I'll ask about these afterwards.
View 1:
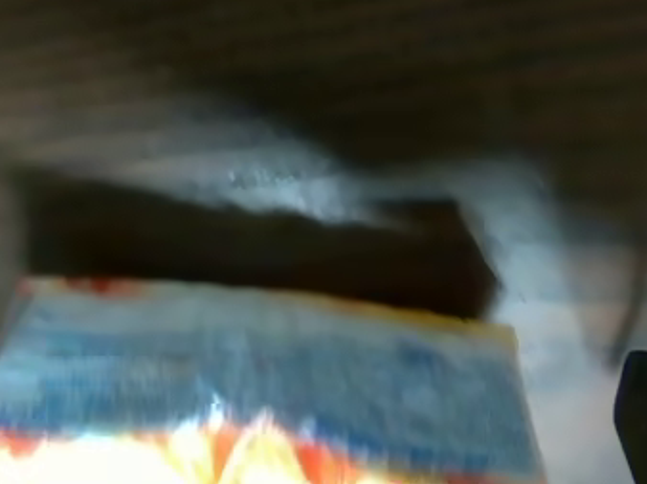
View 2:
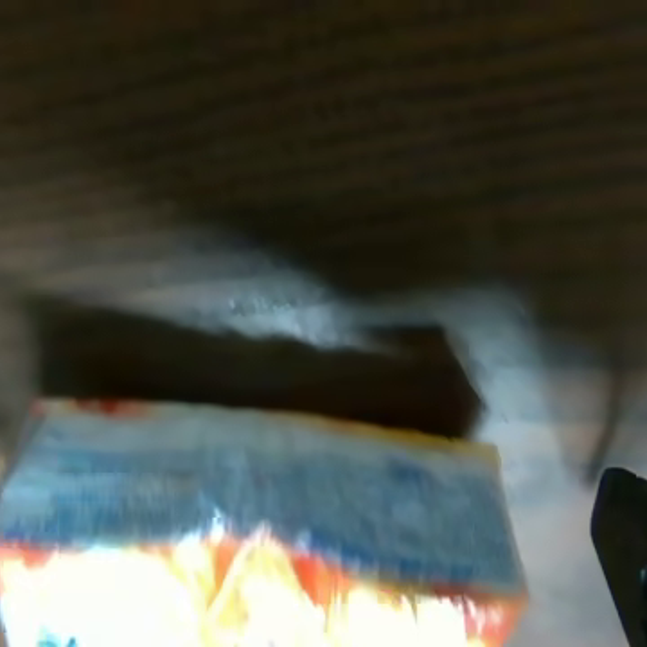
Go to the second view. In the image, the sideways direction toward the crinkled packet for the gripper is left.
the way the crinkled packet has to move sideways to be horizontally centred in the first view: right.
